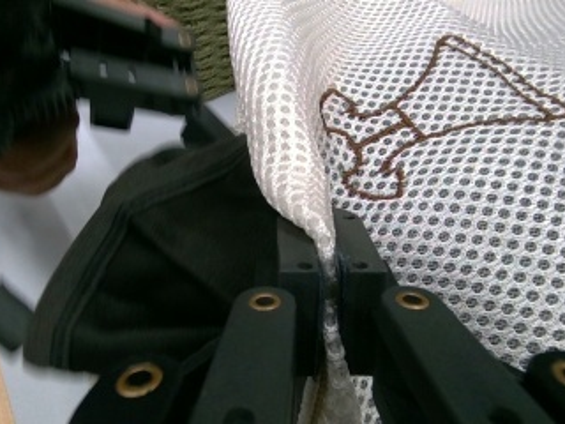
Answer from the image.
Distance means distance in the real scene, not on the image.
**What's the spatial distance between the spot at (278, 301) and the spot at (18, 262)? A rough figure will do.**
Approx. 22 centimetres

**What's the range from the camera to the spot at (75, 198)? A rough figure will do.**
Approx. 25 centimetres

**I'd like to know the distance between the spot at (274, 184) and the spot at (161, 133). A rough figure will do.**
Approx. 22 centimetres

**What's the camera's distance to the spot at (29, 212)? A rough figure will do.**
Approx. 25 centimetres

